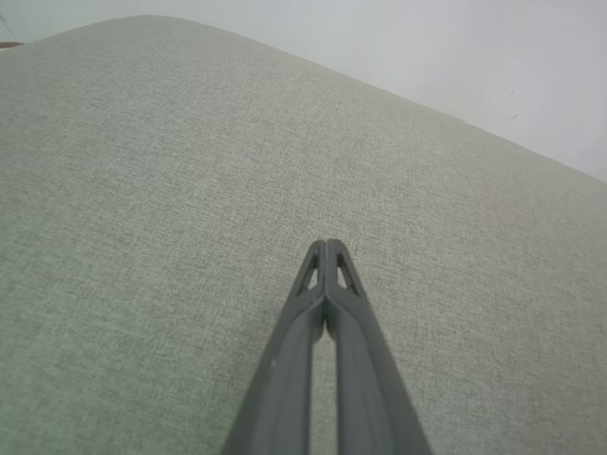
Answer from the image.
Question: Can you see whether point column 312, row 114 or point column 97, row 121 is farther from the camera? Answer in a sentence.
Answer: The farther one is point column 312, row 114.

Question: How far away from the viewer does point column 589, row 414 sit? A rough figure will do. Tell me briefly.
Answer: 0.15 m from the camera.

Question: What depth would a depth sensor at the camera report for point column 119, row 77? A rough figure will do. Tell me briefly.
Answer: Close to 0.23 m.

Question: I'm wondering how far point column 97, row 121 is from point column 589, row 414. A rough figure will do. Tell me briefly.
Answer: Best guess: 0.33 m.

